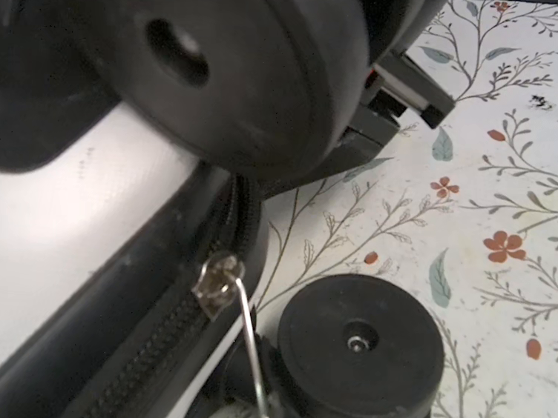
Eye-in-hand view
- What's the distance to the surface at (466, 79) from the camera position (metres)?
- 0.344 metres
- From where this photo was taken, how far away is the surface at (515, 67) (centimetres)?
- 34.5 centimetres
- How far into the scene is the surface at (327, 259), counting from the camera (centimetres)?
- 25.8 centimetres
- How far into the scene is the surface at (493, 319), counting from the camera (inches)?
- 8.8 inches
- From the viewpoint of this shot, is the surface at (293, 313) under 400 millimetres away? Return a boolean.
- True
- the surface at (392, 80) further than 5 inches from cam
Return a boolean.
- True
